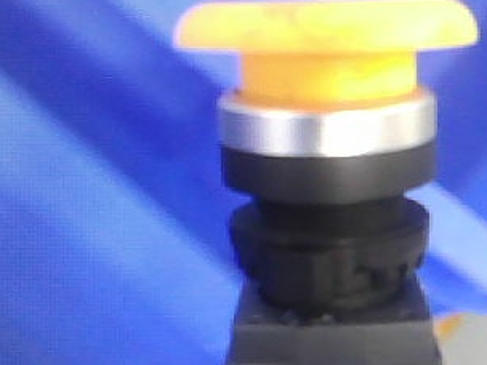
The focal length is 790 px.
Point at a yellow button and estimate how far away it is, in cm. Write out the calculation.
Pixel: (314, 53)
Edge pixels: (325, 0), (327, 106)
Size in the image = sqrt((327 - 325)^2 + (106 - 0)^2) = 106 px
Actual size ≈ 1.3 cm
Distance = focal length * actual size / size in the image = 790 * 1.3 / 106 = 9.7 cm
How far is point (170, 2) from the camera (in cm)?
18.3
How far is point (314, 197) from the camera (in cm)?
10.2
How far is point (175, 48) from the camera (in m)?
0.181
